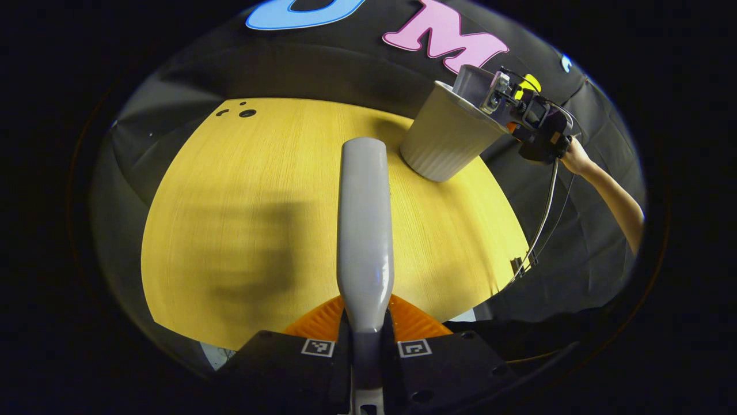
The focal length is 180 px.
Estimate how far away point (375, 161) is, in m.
0.129
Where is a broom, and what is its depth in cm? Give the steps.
Pixel: (364, 219)
Endpoints: (337, 276), (394, 276)
Size in the image = 394 - 337 = 57 px
Physical size ≈ 3.3 cm
Distance = focal length · physical size / size in the image = 180 · 3.3 / 57 = 10.4 cm
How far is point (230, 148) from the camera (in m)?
0.310
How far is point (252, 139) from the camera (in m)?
0.345
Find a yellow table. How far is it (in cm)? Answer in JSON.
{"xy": [259, 202], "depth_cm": 28.2}
